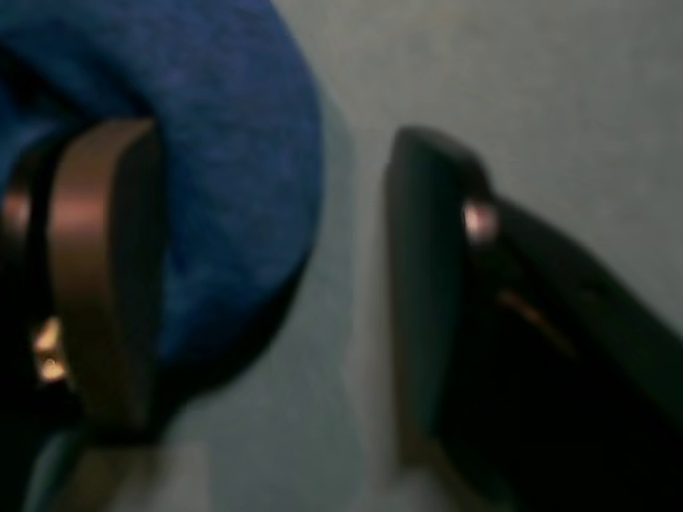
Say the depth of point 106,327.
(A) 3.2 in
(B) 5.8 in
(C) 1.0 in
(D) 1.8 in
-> A
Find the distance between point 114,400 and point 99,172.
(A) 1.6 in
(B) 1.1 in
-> B
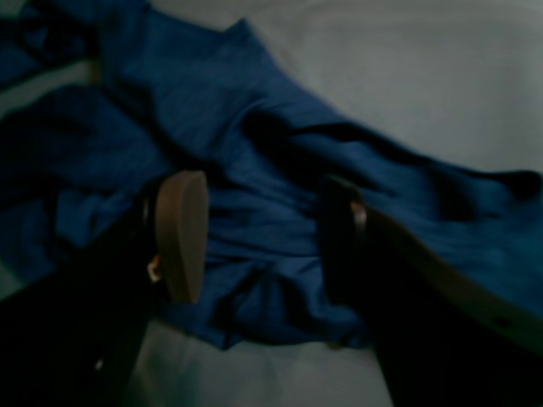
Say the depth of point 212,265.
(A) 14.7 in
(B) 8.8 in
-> B
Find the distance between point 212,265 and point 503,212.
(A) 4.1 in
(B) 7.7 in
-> B
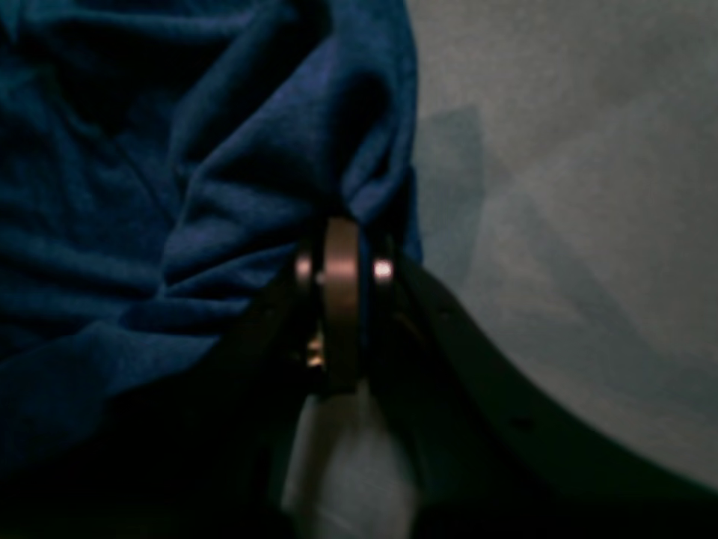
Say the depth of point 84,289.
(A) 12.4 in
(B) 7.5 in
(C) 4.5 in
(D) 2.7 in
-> B
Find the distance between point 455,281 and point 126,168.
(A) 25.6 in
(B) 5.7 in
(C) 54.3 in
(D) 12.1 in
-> B
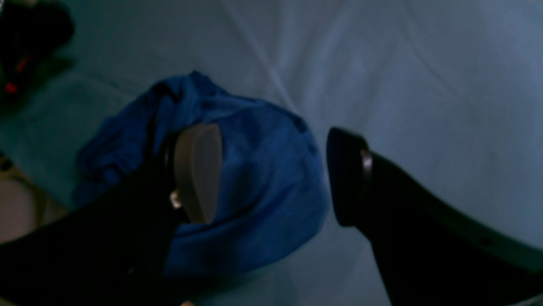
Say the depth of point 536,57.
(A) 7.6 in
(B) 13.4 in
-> A
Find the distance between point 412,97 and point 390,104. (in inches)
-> 0.7 in.
